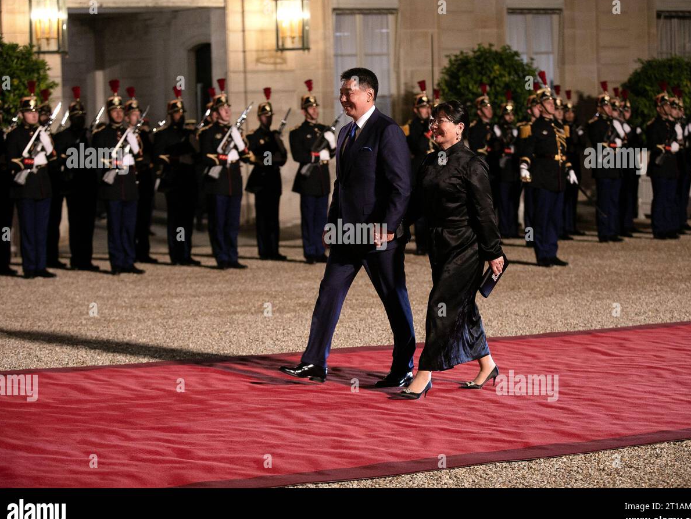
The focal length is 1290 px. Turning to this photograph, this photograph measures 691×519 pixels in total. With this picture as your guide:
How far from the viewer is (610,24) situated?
2274cm

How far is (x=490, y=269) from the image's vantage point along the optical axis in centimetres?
735

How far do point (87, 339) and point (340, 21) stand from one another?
40.7 ft

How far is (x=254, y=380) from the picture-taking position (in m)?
8.11

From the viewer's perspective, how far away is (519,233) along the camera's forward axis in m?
18.8

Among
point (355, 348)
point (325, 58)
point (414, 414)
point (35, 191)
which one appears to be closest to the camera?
point (414, 414)

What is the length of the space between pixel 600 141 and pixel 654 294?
5.71m

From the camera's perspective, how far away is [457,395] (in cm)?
752

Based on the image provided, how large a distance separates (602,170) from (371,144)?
10493mm

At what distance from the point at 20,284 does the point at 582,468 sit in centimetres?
915

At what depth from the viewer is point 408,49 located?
21327mm

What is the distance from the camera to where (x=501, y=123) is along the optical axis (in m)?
18.3

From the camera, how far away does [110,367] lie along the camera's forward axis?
870cm

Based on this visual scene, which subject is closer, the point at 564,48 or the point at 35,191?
the point at 35,191

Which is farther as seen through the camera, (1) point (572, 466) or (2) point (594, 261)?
(2) point (594, 261)

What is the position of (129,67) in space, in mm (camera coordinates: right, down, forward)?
(-4190, -3722, 24978)

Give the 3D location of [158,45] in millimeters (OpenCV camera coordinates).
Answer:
(-3470, -3971, 23895)

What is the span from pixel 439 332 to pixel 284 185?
13605 mm

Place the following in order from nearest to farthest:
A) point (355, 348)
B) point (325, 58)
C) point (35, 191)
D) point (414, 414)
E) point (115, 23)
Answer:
1. point (414, 414)
2. point (355, 348)
3. point (35, 191)
4. point (325, 58)
5. point (115, 23)

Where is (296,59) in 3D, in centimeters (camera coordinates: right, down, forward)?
(-79, -320, 2065)

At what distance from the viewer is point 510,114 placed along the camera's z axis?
1822 cm

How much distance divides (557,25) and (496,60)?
2790 mm

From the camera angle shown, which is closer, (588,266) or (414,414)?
(414,414)
